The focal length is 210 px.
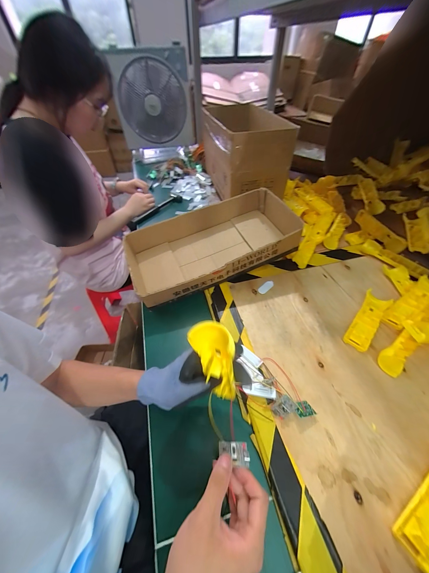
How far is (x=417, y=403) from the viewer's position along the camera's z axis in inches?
13.97

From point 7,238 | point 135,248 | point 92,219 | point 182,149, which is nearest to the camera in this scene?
point 135,248

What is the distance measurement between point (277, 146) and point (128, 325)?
73.0 centimetres

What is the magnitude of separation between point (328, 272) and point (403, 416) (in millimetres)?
334

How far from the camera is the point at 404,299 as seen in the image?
465 mm

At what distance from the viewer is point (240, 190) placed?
0.69m

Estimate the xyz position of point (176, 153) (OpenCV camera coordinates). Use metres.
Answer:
(-0.222, -0.781, 1.213)

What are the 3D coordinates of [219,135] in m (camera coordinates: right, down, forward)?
(0.017, -0.472, 0.644)

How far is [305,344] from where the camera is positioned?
426 mm

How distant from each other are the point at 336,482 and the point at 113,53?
1.49 metres

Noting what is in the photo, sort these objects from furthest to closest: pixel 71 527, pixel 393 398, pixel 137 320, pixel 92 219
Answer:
pixel 137 320 > pixel 92 219 > pixel 393 398 > pixel 71 527

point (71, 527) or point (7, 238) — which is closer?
point (71, 527)

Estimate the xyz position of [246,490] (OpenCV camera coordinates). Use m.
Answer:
(0.037, 0.228, 0.237)

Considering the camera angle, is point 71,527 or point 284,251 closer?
point 71,527

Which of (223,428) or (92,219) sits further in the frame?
(92,219)

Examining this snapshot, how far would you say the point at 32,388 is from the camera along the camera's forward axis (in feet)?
0.86

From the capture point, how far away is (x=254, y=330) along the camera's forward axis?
1.461 ft

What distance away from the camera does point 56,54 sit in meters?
0.51

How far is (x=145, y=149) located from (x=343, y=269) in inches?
50.00

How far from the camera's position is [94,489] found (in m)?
0.33

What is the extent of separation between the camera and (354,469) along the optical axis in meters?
0.30

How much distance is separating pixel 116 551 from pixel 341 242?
831mm

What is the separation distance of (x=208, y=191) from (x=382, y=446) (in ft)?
2.96
